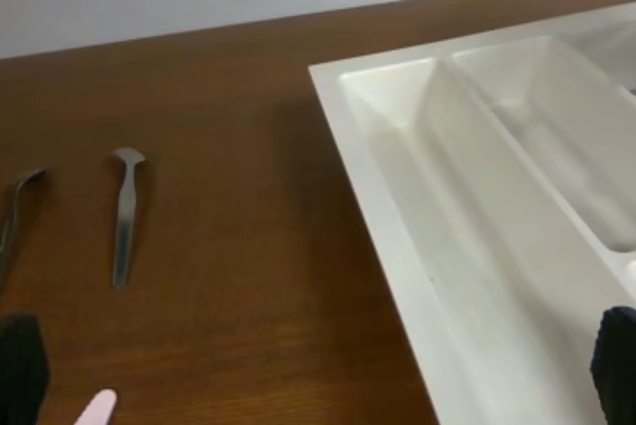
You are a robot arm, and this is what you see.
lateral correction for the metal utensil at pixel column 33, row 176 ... left
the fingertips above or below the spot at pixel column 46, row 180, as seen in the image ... below
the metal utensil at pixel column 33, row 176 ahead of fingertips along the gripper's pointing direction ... 11.6 inches
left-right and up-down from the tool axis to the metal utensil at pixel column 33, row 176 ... left: 8.4 inches, then down: 5.5 inches
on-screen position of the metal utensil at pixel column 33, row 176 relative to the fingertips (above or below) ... above
